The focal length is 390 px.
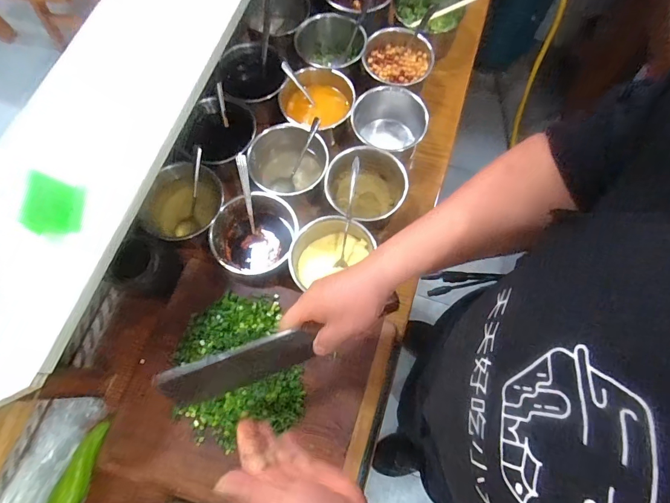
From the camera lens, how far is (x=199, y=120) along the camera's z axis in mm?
692

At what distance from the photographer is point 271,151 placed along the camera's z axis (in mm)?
699

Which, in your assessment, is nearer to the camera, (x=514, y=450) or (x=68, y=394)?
(x=514, y=450)

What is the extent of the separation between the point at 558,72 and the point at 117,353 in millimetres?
1832

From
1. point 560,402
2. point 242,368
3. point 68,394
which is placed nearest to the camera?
point 560,402

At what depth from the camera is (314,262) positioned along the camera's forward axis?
0.644 metres

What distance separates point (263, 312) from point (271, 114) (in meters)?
0.369

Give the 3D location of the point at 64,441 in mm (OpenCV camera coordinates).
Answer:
(-375, 265, 575)

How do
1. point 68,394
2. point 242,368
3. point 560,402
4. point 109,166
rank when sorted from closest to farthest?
point 560,402 < point 242,368 < point 68,394 < point 109,166

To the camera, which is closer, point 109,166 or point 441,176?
point 441,176

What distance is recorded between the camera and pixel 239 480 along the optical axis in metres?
0.353

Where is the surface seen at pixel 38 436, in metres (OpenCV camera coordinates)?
(-0.401, 0.252, 0.563)

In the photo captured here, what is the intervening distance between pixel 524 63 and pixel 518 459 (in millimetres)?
1882

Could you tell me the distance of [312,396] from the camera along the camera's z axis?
1.846 ft

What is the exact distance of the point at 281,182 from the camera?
69.5cm

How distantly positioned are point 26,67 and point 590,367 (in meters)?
2.238

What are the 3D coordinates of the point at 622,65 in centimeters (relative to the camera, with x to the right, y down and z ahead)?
(114.9, -74.2, 144.5)

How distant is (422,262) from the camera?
39.4 centimetres

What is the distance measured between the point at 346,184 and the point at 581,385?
0.507 metres

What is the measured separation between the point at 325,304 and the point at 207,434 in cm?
28.9

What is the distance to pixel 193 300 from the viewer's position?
0.616 m

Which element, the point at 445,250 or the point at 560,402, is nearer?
the point at 560,402

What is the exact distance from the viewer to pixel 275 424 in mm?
540
